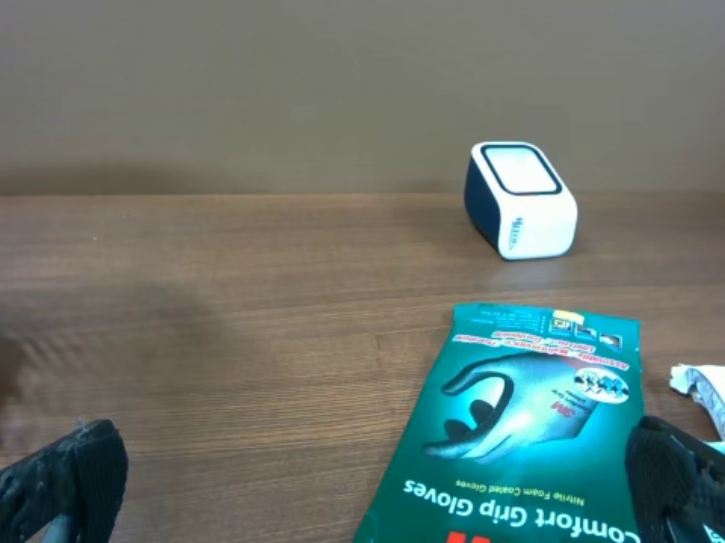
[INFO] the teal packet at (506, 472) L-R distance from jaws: right by 69mm
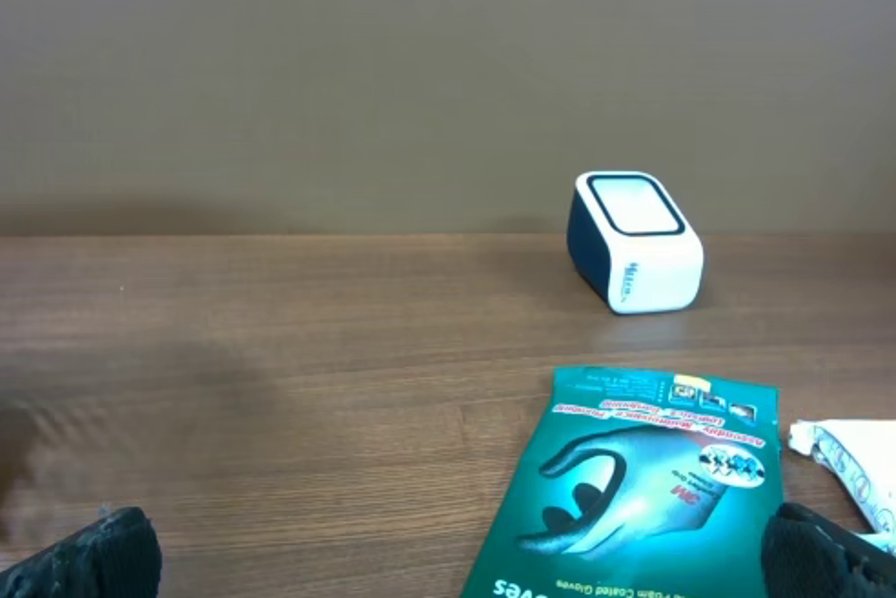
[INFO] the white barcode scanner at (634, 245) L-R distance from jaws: right by 138mm
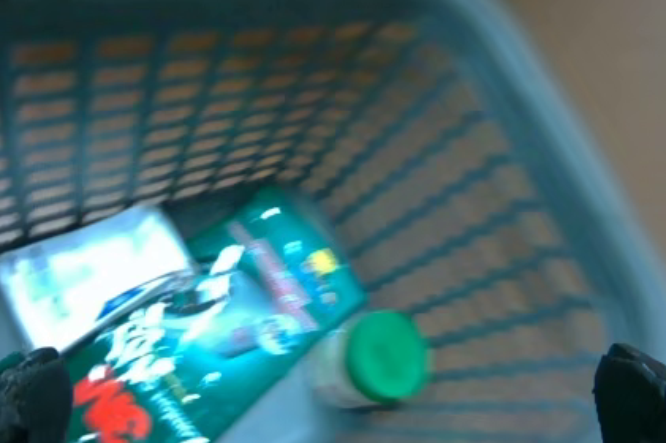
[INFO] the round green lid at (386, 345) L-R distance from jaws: right by 37mm
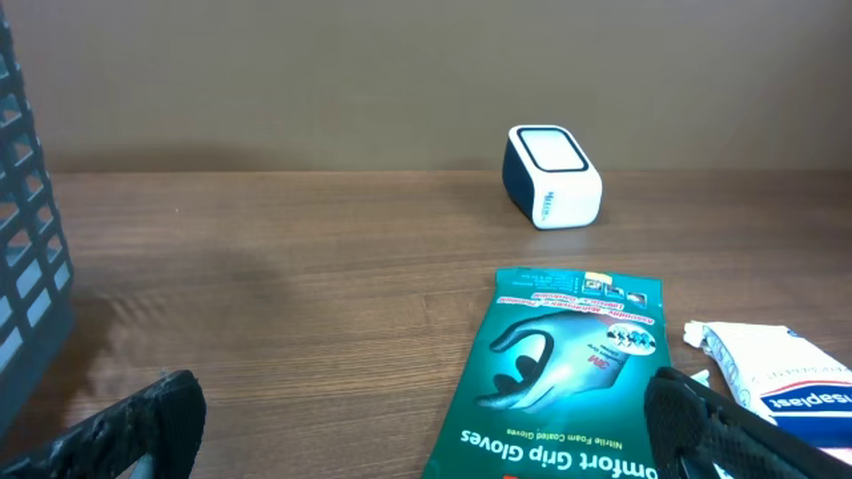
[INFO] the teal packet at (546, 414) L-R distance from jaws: right by 73mm
